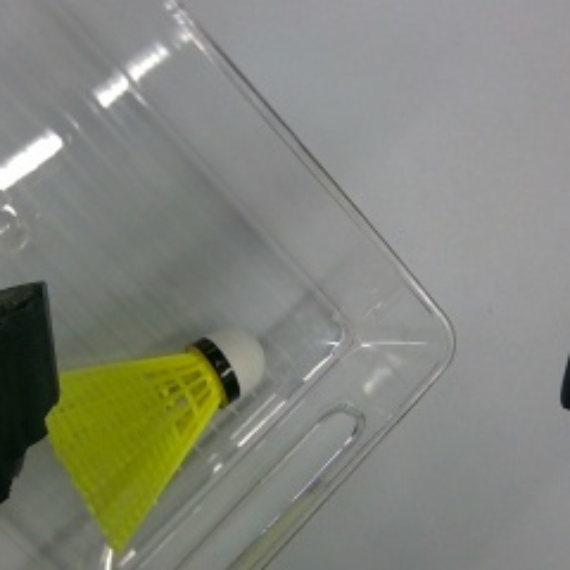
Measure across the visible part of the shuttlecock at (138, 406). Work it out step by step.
True size ≈ 4.4 cm
Edge pixels: (91, 368), (189, 447)
Apparent size = √((189 - 91)² + (447 - 368)²) = 126 px
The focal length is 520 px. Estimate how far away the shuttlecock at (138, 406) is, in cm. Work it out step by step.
Depth = focal length · true size / apparent size = 520 · 4.4 / 126 = 18.2 cm
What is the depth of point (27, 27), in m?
0.197
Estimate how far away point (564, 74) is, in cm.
25.0
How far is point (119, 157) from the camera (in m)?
0.203
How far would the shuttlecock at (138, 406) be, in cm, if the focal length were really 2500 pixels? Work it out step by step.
Depth = focal length · true size / apparent size = 2500 · 4.4 / 126 = 87.3 cm
